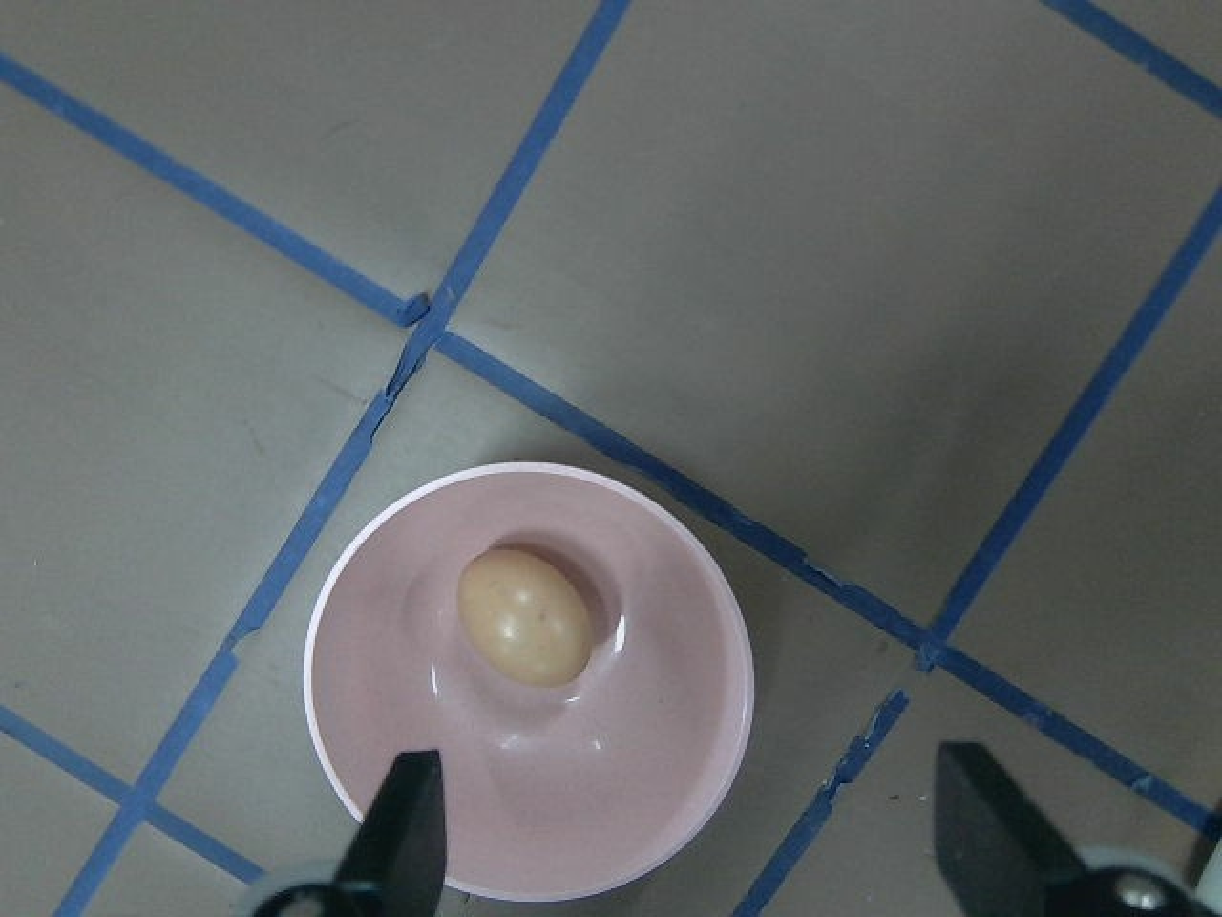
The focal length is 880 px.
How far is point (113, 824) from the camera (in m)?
0.372
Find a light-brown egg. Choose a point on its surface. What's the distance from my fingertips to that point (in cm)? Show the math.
Where the fingertips would meet: at (684, 778), depth ≈ 16.0 cm
Light-brown egg: at (524, 616), depth ≈ 32.5 cm
Ahead = object depth − fingertip depth = 32.5 − 16.0 = 16.5 cm
Right of the fingertips ≈ -4.7 cm
Down from the fingertips ≈ 0.0 cm
Straight-line distance = √(ahead² + right² + down²) = √(16.5² + (-4.7)² + 0.0²) = 17.2 cm
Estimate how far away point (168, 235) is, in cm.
34.7
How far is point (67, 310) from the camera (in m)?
0.351
